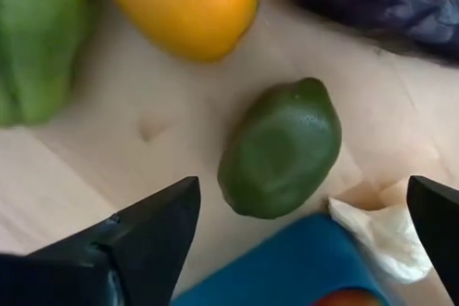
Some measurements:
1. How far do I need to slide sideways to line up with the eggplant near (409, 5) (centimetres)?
right by 4.5 cm
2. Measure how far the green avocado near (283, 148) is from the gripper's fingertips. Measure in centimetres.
3.2 cm
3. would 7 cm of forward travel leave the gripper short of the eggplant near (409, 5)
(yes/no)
no
